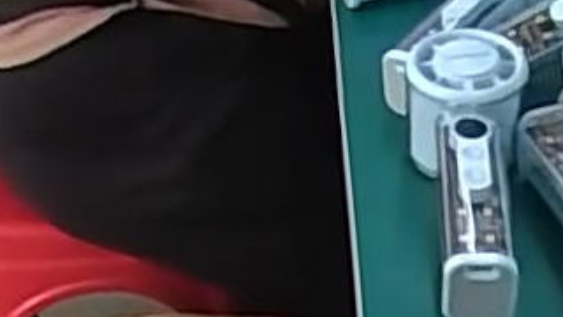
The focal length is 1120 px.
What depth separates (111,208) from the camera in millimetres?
905

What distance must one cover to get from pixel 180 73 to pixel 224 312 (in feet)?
0.724

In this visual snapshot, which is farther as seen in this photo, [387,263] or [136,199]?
[136,199]

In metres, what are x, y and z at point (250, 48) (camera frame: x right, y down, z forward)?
(-0.025, -0.088, 0.895)

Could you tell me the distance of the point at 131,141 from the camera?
895mm

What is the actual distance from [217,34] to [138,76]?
0.236 ft

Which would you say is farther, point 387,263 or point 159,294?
point 159,294

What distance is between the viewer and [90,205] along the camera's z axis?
92.6 cm

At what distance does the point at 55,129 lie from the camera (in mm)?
913

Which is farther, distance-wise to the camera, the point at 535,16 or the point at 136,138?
the point at 136,138

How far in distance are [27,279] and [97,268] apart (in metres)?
0.069

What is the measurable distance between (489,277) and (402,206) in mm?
116

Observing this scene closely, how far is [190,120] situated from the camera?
0.887 metres

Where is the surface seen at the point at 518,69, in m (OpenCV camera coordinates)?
(0.113, -0.043, 0.539)

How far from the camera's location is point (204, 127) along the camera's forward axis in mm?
884

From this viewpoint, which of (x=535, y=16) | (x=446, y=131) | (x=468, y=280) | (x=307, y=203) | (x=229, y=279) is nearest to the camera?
(x=468, y=280)

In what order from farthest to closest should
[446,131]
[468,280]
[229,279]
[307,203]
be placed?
1. [229,279]
2. [307,203]
3. [446,131]
4. [468,280]

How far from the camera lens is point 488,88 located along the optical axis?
528 mm

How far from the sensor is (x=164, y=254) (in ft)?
3.074

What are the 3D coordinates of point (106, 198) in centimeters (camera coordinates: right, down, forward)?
(-14.2, 3.2, 90.7)

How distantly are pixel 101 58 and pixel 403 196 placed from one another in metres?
0.402

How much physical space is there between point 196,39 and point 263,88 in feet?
0.231

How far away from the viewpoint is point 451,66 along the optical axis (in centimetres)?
54.0
